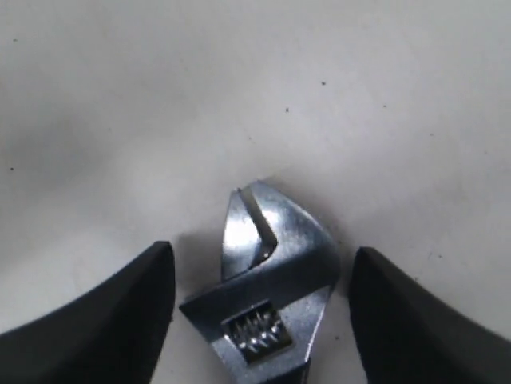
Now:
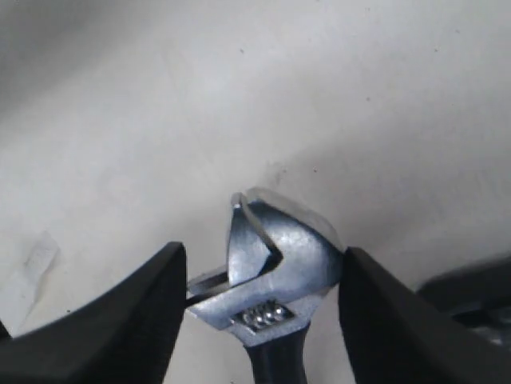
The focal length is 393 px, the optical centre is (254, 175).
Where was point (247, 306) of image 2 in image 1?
moved
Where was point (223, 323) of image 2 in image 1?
moved
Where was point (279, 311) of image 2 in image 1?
moved
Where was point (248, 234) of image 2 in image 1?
moved
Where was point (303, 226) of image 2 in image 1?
moved
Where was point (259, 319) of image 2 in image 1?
moved
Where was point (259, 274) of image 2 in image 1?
moved
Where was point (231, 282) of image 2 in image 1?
moved
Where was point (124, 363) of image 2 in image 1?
on the gripper
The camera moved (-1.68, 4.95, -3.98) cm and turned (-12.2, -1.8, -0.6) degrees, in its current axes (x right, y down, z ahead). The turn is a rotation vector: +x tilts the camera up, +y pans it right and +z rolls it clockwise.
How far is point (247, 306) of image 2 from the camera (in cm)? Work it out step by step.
In image 1: it moved, so can't triangulate
Depth ≈ 12.3 cm
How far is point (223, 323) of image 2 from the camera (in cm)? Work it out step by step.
In image 1: it moved, so can't triangulate
Depth ≈ 12.5 cm
